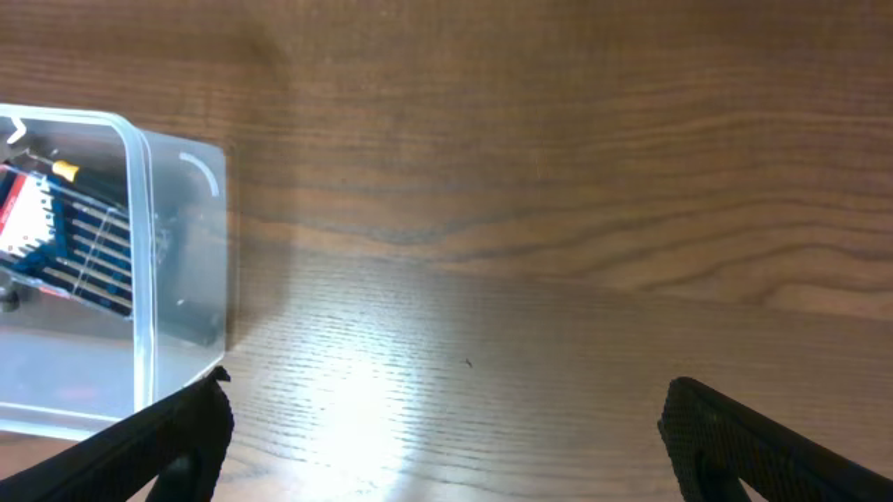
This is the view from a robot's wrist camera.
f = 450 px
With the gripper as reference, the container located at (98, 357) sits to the left.
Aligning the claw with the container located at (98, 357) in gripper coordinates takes 28.0cm to the left and 16.0cm down.
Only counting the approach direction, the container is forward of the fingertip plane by 22.0cm.
